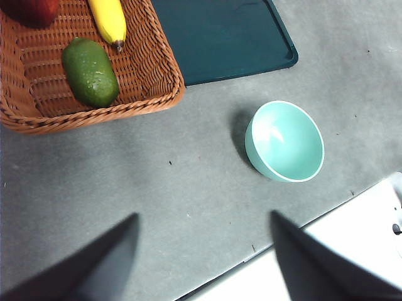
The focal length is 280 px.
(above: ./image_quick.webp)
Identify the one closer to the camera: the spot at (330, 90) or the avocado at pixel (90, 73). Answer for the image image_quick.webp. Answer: The avocado at pixel (90, 73)
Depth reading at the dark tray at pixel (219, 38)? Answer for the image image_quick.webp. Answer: ~47.7 centimeters
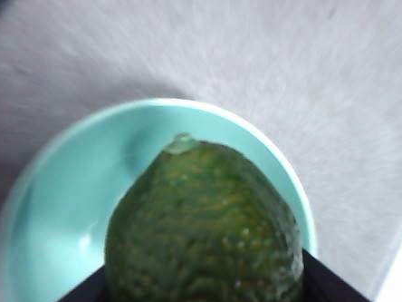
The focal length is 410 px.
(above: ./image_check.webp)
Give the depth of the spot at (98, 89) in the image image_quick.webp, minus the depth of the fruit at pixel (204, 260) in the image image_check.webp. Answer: 21.9 centimeters
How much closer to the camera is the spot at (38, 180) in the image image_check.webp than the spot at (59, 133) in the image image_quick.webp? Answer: 15.6 centimeters
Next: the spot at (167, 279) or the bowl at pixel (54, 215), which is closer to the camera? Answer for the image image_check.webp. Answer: The spot at (167, 279)
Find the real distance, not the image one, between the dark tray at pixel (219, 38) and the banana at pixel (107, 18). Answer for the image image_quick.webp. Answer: ~19.2 centimeters
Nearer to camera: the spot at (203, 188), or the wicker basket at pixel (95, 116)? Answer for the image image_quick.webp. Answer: The wicker basket at pixel (95, 116)
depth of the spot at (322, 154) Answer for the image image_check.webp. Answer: ~23.8 centimeters
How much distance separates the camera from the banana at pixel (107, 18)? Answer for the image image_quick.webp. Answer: ~35.3 centimeters
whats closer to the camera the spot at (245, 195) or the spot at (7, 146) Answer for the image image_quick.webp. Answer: The spot at (7, 146)
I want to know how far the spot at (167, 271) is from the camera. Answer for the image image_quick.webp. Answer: ~33.0 centimeters
